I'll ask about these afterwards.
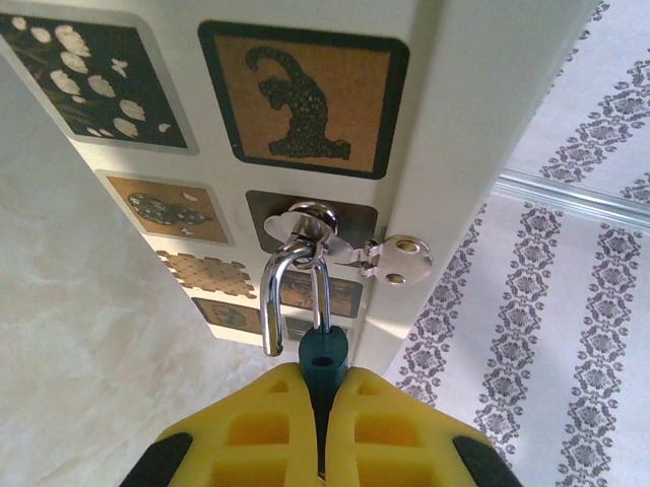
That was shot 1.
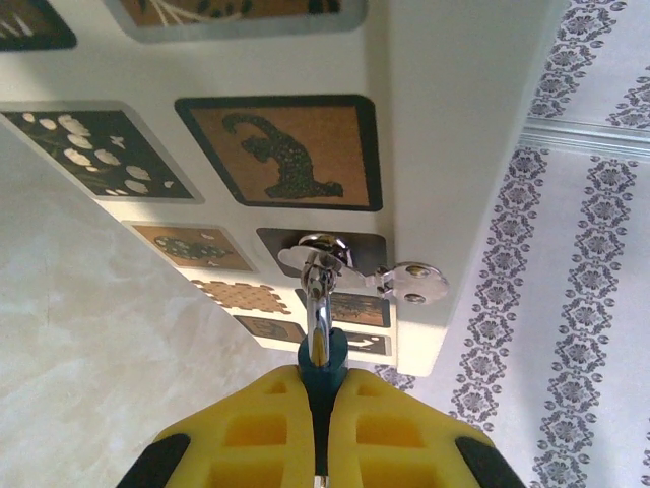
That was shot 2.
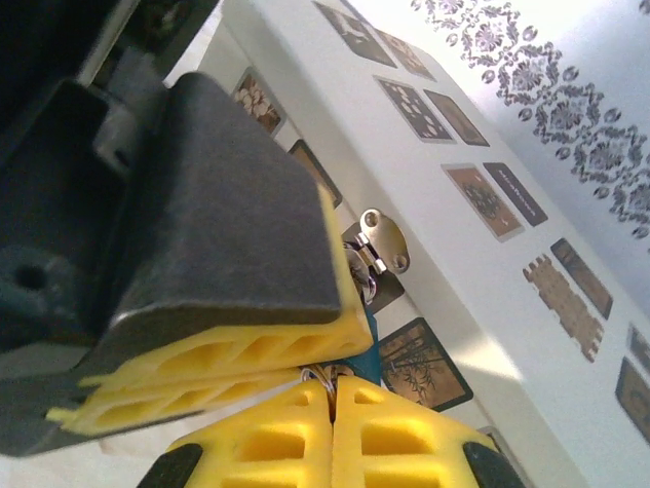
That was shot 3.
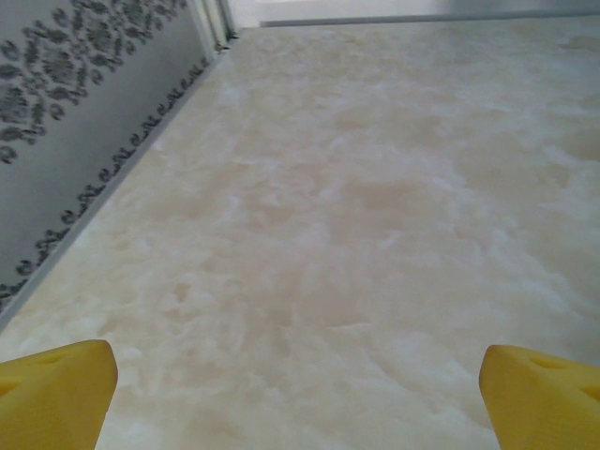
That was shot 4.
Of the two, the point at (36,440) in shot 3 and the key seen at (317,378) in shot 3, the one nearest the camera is the point at (36,440) in shot 3.
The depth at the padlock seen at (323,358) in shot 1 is 8.3 centimeters.
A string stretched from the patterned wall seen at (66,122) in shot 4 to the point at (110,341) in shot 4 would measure 22.9 centimeters.
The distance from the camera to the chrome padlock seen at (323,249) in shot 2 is 8.8 centimeters.
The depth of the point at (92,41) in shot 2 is 5.2 centimeters.
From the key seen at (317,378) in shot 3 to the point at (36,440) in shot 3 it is 5.1 centimeters.
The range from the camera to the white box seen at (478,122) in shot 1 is 4.9 centimeters.
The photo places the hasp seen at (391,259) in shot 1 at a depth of 8.1 centimeters.
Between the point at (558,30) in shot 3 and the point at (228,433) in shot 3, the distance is 48.8 centimeters.
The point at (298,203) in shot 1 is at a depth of 7.4 centimeters.
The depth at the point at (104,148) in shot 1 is 7.5 centimeters.
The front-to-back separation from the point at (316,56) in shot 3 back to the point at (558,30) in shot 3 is 25.3 centimeters.
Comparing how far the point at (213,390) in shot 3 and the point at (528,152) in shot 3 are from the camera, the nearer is the point at (213,390) in shot 3.
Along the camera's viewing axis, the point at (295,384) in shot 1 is 8.3 centimeters out.
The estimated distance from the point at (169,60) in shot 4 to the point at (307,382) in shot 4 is 42.8 centimeters.
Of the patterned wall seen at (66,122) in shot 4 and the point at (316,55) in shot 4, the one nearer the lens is the patterned wall seen at (66,122) in shot 4.
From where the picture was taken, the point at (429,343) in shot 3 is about 11.8 centimeters away.
